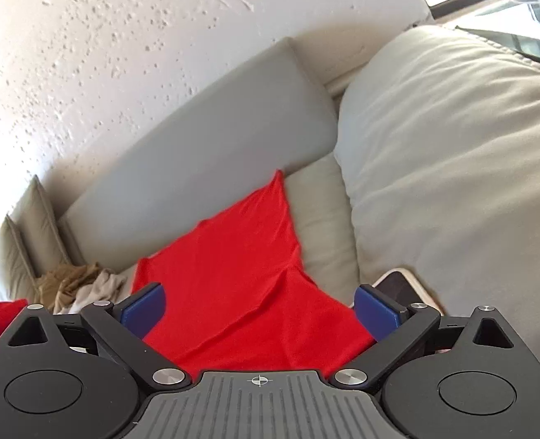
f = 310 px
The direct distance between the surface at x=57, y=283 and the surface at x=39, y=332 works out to 91.2 cm.
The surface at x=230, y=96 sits 58.7 cm from the camera.
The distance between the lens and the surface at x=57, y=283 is 76.1 cm.
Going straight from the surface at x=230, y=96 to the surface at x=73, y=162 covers 61.2 cm.
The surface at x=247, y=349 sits 26.7 cm from the camera.
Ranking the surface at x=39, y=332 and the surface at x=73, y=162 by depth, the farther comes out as the surface at x=73, y=162.
